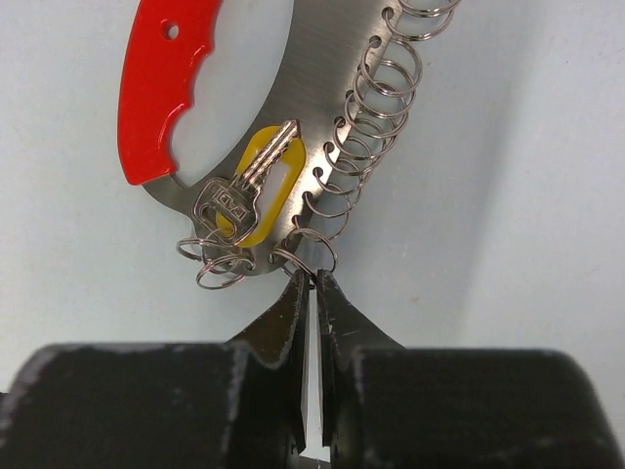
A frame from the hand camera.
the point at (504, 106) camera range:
14.1 centimetres
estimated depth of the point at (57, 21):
14.7 centimetres
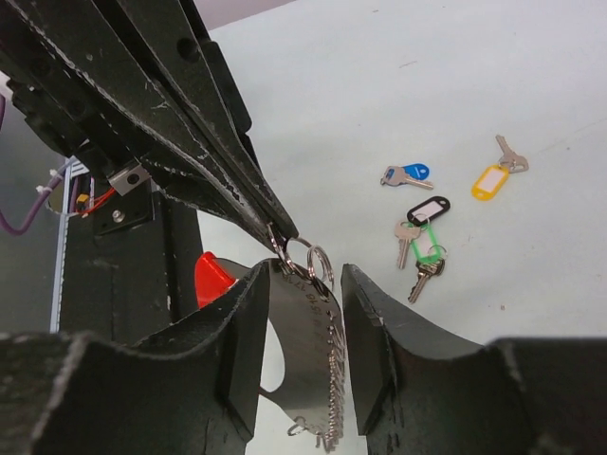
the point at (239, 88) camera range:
52.5 centimetres
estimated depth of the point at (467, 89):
44.7 centimetres
